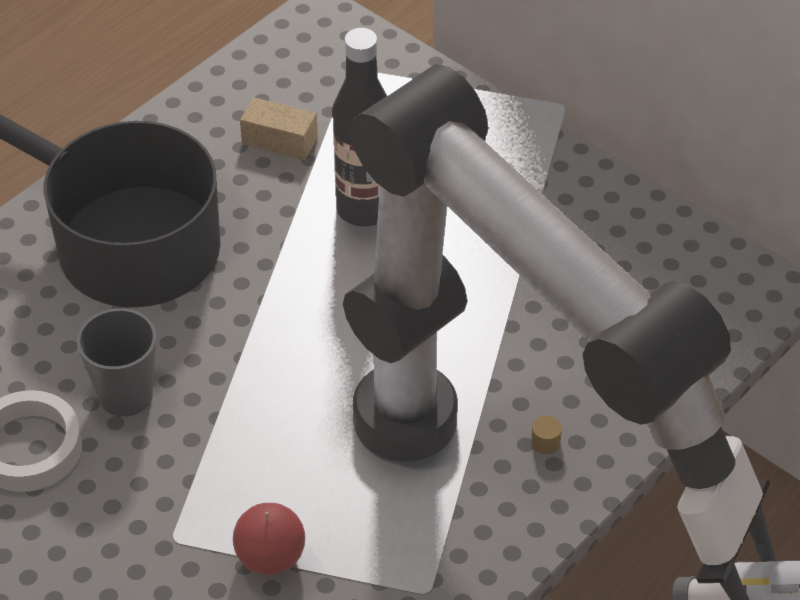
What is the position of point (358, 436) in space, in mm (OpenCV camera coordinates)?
(-39, 128, 1933)

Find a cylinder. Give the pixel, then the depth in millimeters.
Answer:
[546,434], 1913 millimeters

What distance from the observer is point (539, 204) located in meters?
1.573

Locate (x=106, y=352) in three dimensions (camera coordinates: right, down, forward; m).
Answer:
(-0.279, 0.050, 1.960)

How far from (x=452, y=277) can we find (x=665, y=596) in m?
0.905

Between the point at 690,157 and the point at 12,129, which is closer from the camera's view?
the point at 12,129

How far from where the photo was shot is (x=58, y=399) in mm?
1941

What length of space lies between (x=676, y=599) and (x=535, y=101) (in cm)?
73.4

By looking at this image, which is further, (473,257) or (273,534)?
(473,257)

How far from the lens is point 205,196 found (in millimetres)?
2109

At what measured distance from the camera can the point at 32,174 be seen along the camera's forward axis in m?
3.047

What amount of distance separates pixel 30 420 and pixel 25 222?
0.848ft

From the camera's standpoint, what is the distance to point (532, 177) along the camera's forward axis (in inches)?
85.08

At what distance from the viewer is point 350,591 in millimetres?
1830

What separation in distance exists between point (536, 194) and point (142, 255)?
53.8cm

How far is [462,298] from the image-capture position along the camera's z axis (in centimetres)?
181.4

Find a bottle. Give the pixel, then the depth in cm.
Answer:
[347, 105], 200.3 cm

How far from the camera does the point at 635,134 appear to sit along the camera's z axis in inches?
98.28
